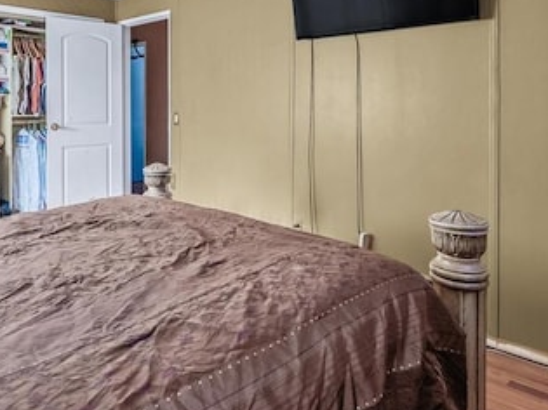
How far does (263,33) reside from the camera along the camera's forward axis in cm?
337

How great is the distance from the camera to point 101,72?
14.2 ft

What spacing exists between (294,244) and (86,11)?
3653mm

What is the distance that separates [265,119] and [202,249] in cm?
205

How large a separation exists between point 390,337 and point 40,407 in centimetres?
82

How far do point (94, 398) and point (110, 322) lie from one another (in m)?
0.27

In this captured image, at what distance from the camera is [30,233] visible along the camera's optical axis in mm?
1683

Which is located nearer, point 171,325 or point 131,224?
point 171,325

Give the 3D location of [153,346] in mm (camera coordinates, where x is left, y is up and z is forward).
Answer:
(238, -267, 991)

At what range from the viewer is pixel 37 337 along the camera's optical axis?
996 millimetres

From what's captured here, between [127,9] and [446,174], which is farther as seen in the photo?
[127,9]

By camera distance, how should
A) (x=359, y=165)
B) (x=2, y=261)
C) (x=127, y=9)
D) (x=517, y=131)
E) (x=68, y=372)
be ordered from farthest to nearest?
(x=127, y=9)
(x=359, y=165)
(x=517, y=131)
(x=2, y=261)
(x=68, y=372)

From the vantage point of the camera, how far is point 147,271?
138cm

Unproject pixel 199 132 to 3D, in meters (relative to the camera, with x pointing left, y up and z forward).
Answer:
(0.62, 0.59, 3.96)

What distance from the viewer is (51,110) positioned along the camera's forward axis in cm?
403

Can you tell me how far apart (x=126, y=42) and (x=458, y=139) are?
3.20 m

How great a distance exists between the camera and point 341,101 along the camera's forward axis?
10.1 ft

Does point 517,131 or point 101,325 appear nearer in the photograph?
point 101,325

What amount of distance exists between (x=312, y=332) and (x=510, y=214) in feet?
5.93

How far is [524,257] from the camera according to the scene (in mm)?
2614

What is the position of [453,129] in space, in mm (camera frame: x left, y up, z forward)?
(-898, 409, 2705)

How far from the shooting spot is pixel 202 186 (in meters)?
4.01

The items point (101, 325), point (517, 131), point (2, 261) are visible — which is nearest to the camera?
point (101, 325)
